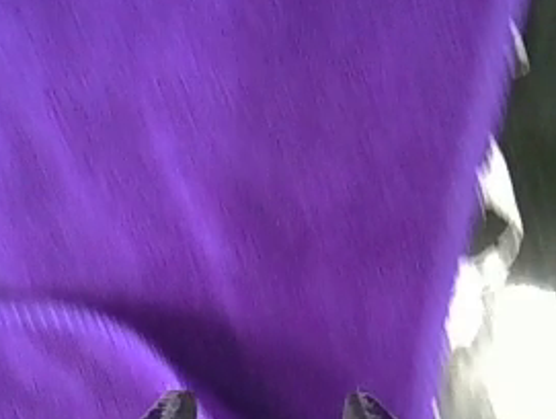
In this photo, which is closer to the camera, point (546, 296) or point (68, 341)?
point (546, 296)

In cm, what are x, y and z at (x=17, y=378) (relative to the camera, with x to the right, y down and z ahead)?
(-7.5, 4.9, 22.8)

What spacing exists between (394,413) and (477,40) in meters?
0.088

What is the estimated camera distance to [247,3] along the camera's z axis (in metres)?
0.177

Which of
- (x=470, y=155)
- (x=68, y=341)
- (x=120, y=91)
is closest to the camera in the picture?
(x=470, y=155)

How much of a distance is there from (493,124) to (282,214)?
1.98 inches

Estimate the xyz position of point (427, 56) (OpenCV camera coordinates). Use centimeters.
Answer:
(3.0, -3.1, 16.8)

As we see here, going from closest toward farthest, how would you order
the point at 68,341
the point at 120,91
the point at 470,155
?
the point at 470,155, the point at 120,91, the point at 68,341

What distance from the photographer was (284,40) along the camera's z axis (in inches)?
6.94

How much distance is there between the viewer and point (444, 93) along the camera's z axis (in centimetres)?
16.9

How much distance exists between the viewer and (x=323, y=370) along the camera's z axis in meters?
0.193

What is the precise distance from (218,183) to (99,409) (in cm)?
7.7

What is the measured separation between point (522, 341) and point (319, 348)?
4.7cm

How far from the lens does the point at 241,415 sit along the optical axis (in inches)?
7.91

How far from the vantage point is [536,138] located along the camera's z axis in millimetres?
169

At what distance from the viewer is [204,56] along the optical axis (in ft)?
0.601

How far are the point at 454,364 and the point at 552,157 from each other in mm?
54

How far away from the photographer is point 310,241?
186 millimetres

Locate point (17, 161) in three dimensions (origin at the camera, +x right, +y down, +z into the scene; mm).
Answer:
(-67, -12, 209)

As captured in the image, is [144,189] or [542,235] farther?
[144,189]

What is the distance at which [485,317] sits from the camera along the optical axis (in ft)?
0.603

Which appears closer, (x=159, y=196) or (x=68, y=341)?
(x=159, y=196)

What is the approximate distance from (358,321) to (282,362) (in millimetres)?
22
